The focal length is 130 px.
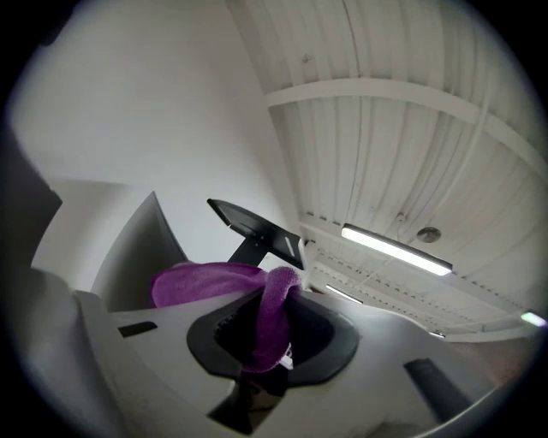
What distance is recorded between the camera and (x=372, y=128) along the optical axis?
72.9 cm

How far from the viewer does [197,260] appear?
92.1 centimetres

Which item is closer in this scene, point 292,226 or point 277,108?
point 277,108

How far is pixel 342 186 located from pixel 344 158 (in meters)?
0.336

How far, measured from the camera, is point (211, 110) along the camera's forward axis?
2.082ft

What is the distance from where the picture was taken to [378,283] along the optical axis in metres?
2.163

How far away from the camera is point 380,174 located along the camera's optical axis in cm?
95.4

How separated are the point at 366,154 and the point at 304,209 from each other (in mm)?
1302

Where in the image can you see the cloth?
(265, 317)

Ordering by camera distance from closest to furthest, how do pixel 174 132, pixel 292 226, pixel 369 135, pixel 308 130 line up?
1. pixel 174 132
2. pixel 369 135
3. pixel 308 130
4. pixel 292 226

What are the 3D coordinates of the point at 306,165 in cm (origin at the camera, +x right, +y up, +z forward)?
(35.5, 65.9, 143.4)

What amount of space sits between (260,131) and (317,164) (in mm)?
707

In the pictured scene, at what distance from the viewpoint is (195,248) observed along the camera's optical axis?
0.885 metres

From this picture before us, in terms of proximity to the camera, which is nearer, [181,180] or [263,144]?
[181,180]

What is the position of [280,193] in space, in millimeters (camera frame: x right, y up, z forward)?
(51, 320, 1472)

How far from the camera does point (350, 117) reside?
775 millimetres

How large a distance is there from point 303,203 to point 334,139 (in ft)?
3.655

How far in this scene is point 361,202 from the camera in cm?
132.1
